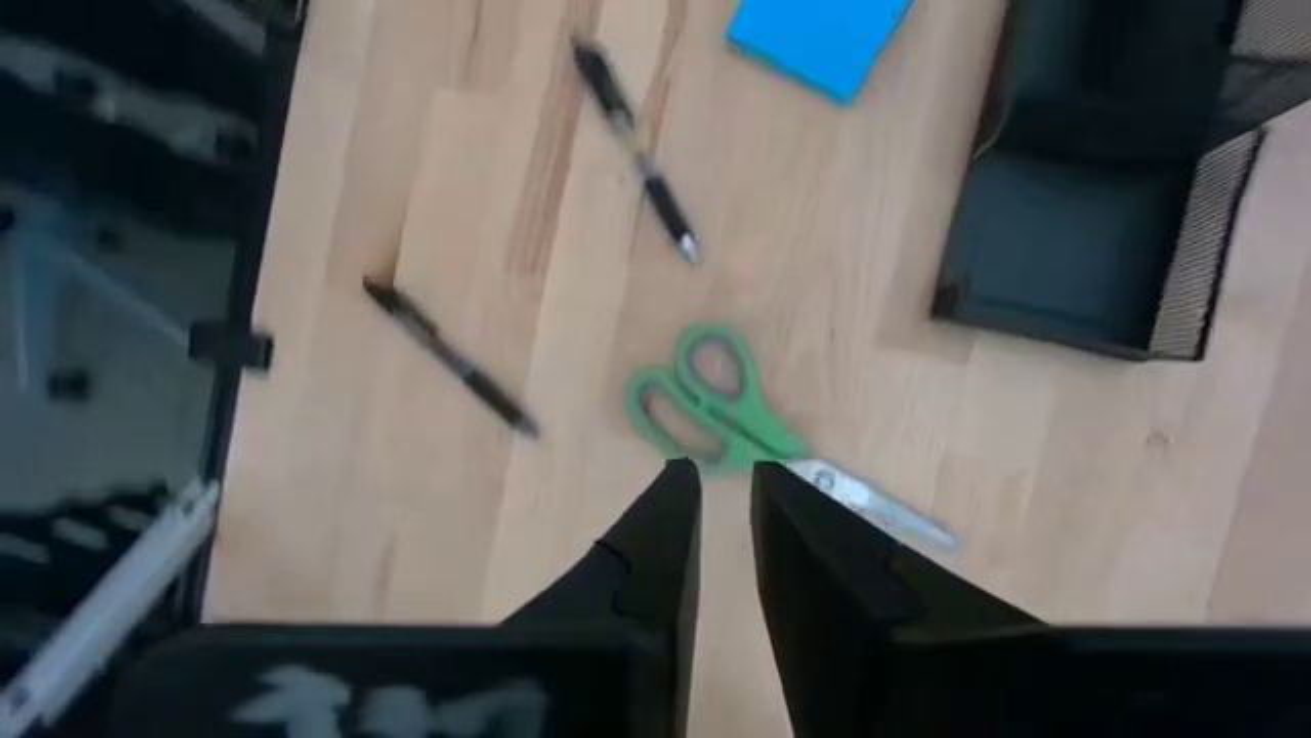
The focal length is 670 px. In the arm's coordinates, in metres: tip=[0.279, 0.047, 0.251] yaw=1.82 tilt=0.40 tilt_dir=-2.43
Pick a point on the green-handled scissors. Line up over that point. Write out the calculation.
Green-handled scissors: pixel (717, 406)
Where the gripper would land: (764, 406)
Error right in the picture ≈ -0.026 m
Error up in the picture ≈ -0.001 m
Picture right, in the arm's axes = (cos(yaw), sin(yaw)) = (cos(1.82), sin(1.82)) = (-0.247, 0.969)
Picture up, in the arm's axes = (-sin(yaw), cos(yaw)) = (-0.969, -0.247)
Move = error right × picture right + error up × picture up = -0.026 × (-0.247, 0.969) + (-0.001) × (-0.969, -0.247) = (0.007, -0.025) m
Target = tip + move = (0.279, 0.047) + (0.007, -0.025) = (0.286, 0.022) m
Length of the move = √(0.007² + (-0.025)²) = 0.026 m
Lined up before moving (within 0.02 m)? 0.026 ≥ 0.02, so no
